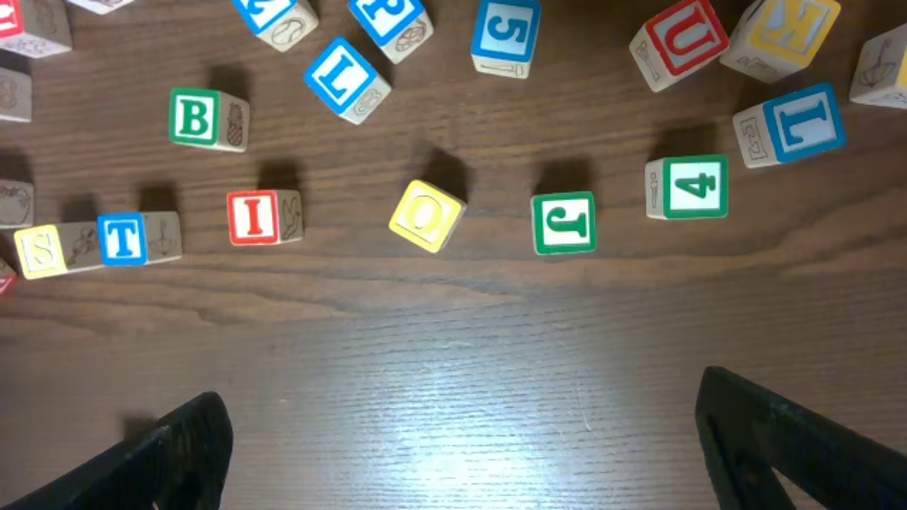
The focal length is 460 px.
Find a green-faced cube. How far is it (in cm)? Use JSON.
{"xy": [688, 183], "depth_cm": 22.1}
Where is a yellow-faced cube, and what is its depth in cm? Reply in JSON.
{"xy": [430, 210], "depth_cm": 23.9}
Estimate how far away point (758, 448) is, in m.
0.077
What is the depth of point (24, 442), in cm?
32.8
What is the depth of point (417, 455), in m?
0.287
